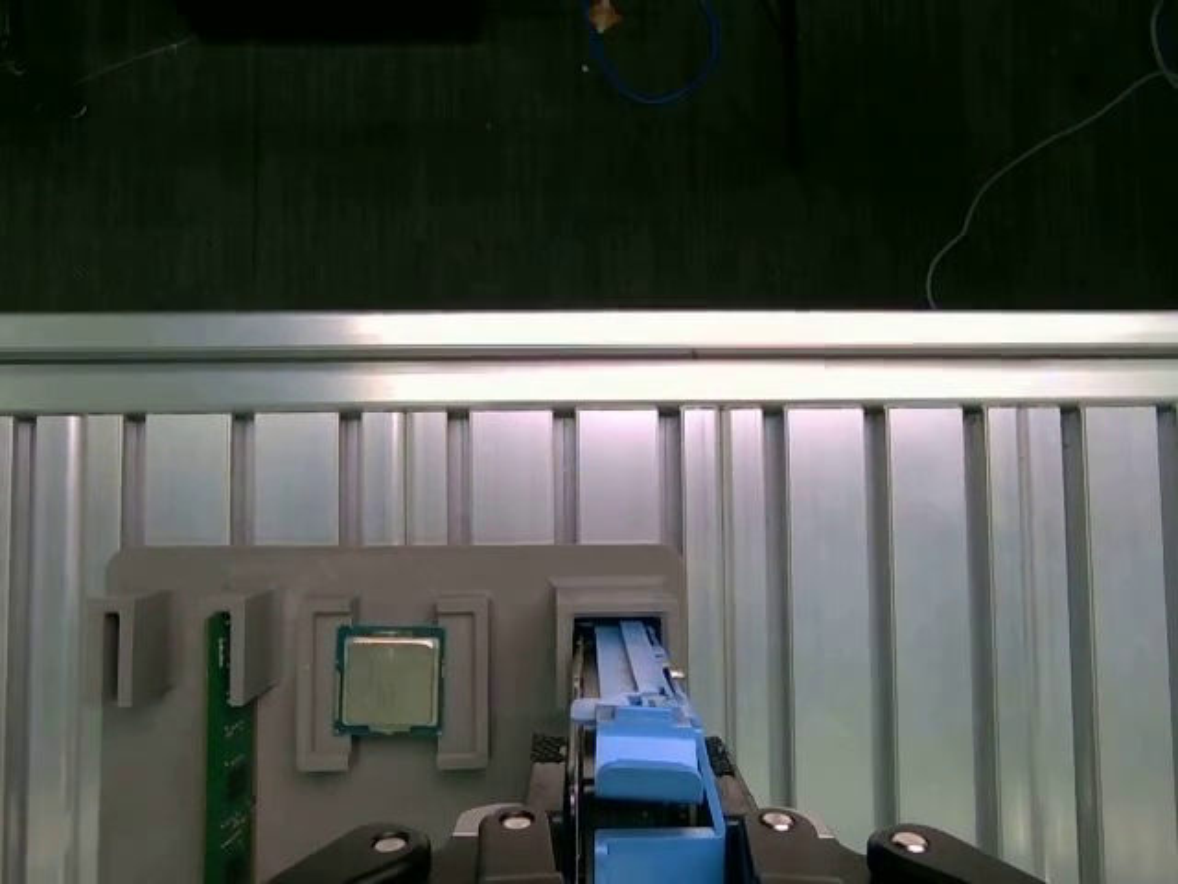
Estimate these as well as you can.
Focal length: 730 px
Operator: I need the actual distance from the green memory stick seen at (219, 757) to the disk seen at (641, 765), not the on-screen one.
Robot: The distance separating the green memory stick seen at (219, 757) and the disk seen at (641, 765) is roughly 18.0 cm.
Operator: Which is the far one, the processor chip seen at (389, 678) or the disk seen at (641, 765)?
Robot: Between the processor chip seen at (389, 678) and the disk seen at (641, 765), the more distant from the lens is the processor chip.
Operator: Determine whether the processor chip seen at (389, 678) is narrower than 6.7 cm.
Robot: Yep.
